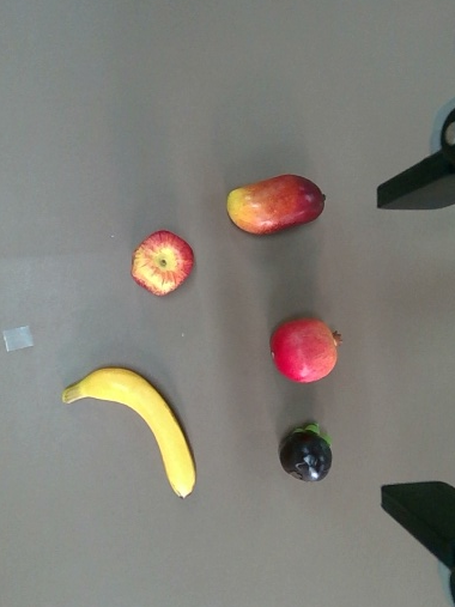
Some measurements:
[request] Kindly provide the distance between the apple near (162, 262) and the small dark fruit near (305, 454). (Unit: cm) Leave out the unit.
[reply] 28.2
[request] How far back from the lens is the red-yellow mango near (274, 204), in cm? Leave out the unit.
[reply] 55.0
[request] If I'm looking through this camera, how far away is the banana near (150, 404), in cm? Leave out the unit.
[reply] 52.6
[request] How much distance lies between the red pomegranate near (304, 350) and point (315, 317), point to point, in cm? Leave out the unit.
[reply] 8.4
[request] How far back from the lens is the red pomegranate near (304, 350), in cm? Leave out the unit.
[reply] 54.2
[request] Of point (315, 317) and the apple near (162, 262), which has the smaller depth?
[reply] apple near (162, 262)
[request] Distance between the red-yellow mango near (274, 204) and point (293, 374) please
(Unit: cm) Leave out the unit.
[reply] 20.2
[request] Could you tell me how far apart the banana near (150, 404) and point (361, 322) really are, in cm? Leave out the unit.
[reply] 30.2
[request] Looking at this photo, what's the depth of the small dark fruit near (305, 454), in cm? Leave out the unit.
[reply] 55.1
